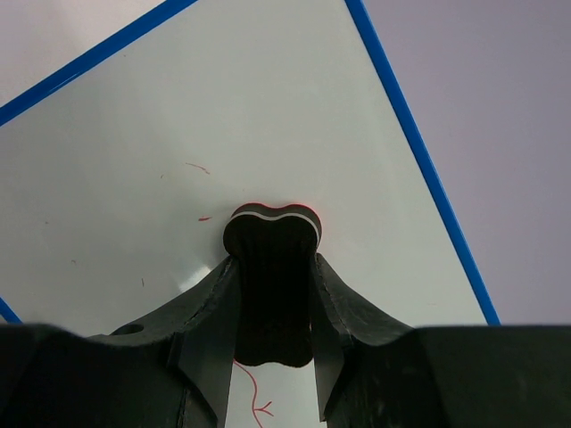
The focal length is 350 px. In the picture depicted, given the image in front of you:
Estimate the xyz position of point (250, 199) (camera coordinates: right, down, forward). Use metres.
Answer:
(-0.016, -0.008, 0.156)

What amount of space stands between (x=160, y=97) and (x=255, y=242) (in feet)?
0.23

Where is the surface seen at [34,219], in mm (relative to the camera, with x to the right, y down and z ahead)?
(-114, 1, 158)

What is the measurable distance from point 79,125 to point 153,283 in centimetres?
7.7

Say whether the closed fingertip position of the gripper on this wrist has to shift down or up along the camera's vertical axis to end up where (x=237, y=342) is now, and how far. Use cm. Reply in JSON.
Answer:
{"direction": "down", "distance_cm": 3.4}

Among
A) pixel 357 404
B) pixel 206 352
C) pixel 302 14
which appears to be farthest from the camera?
pixel 302 14

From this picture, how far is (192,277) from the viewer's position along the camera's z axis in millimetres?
167

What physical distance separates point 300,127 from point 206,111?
0.128 feet

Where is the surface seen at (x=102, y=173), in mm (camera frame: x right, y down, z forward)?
(-81, -19, 152)

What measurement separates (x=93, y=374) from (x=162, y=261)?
4.90 inches

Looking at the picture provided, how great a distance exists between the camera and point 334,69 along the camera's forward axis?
5.52 inches

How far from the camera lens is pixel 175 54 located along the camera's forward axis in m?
0.14

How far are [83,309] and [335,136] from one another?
14.5cm

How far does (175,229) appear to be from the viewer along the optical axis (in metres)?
0.16

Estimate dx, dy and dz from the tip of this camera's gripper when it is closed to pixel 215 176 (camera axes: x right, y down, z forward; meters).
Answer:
(-0.026, -0.036, 0.003)

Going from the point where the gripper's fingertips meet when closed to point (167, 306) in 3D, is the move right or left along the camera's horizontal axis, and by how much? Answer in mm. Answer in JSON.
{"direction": "left", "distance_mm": 27}

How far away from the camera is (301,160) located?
151 millimetres

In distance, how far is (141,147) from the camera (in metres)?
0.15

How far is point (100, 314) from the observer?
0.17 m

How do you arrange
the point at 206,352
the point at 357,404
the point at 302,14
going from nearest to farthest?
the point at 357,404, the point at 206,352, the point at 302,14

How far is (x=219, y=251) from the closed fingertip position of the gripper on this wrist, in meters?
0.03

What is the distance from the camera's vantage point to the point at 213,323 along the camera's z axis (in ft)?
0.31

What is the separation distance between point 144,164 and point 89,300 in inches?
2.91

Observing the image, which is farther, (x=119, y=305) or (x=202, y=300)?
(x=119, y=305)

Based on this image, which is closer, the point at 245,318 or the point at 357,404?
the point at 357,404

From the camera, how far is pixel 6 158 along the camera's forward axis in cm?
14.9

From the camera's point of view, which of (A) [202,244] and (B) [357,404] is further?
(A) [202,244]
